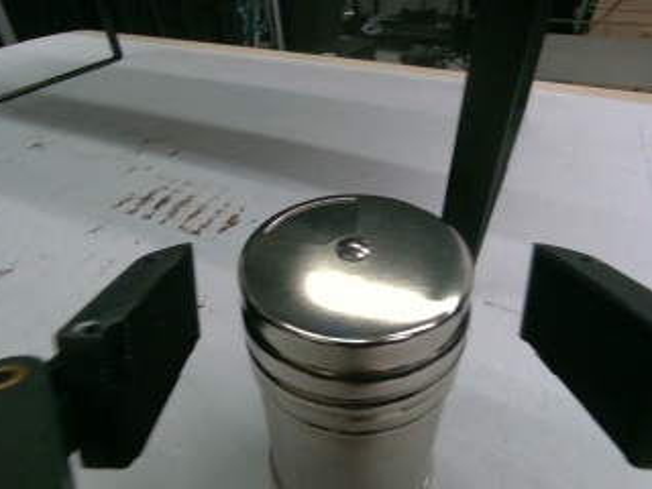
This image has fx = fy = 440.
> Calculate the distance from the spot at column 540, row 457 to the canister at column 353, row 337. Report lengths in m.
about 0.100 m
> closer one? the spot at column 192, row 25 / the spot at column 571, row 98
the spot at column 571, row 98
